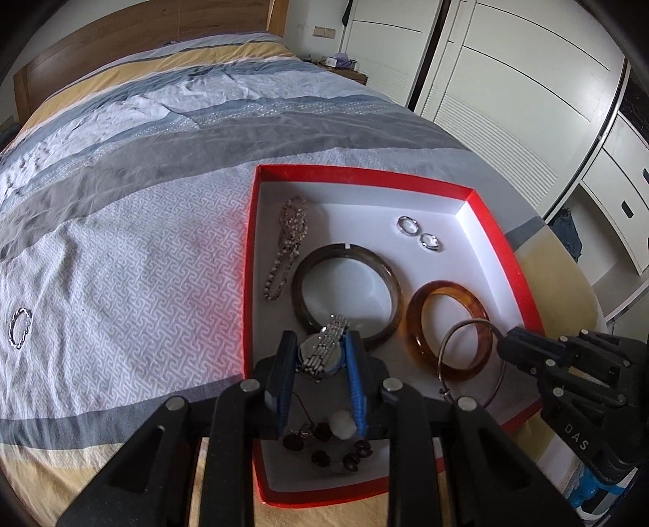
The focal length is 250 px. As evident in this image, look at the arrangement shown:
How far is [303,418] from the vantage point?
0.116 m

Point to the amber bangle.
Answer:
(448, 328)

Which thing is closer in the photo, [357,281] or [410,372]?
[410,372]

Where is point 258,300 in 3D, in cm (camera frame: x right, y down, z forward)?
(-3.8, 1.7, 14.6)

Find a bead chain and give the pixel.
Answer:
[288,243]

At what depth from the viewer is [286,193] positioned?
189 mm

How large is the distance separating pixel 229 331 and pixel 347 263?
3.61 inches

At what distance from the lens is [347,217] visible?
200 millimetres

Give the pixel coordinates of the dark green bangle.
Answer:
[344, 290]

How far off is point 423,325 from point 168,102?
23.22 inches

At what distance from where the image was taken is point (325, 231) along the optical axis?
188 mm

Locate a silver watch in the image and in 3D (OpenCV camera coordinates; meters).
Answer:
(324, 348), at (0.002, 0.036, 0.116)

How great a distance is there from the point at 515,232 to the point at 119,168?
1.658ft

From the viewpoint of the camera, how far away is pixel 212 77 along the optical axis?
20.14 inches

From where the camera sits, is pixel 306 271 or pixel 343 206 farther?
pixel 343 206

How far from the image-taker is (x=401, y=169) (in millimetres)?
264

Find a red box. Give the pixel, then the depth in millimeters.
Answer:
(509, 259), 169 millimeters

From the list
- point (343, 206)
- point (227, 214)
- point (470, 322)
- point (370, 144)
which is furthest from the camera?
point (370, 144)

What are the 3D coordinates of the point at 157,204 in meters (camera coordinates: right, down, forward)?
(-0.144, -0.060, 0.179)

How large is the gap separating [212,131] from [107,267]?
224mm

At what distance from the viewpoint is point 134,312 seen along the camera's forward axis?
12.8 cm

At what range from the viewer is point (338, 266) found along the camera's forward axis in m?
0.173

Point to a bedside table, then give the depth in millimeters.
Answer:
(353, 75), 1235 millimeters
